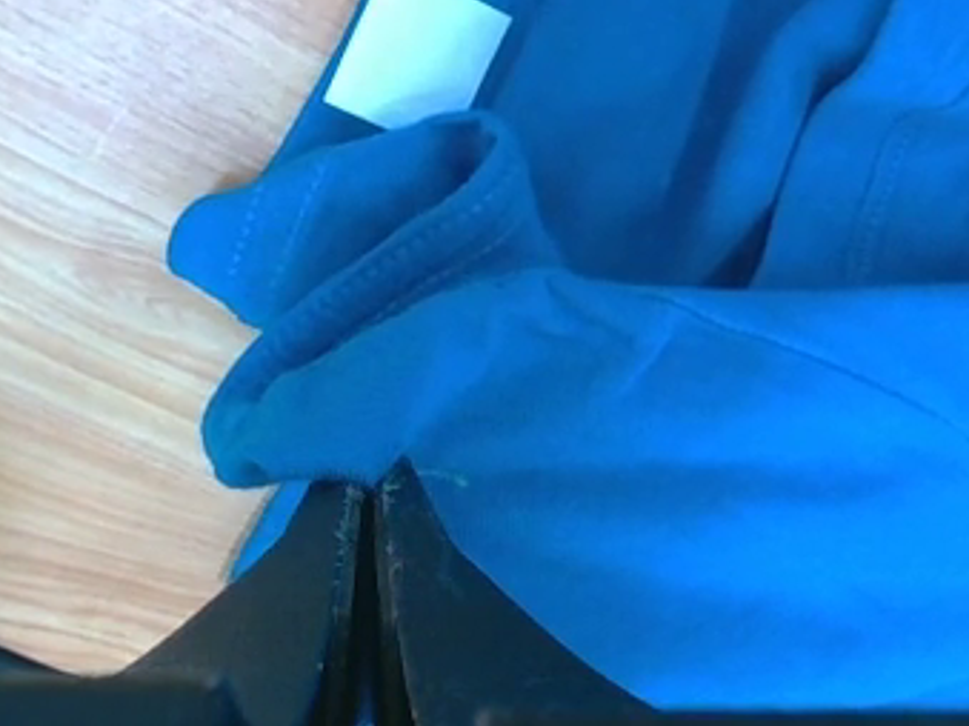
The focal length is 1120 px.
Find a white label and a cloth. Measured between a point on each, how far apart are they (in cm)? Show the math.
White label: at (421, 50), depth ~ 18.5 cm
Cloth: at (813, 161), depth ~ 18.8 cm
Offset across the image ~ 6.9 cm
Depth offset = 18.8 - 18.5 = 0.3 cm
Straight-line distance = sqrt(offset across the image**2 + depth offset**2) = sqrt(6.9**2 + 0.3**2) = 6.9 cm
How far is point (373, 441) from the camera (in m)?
0.16
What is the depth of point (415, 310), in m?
0.17
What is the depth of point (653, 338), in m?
0.18
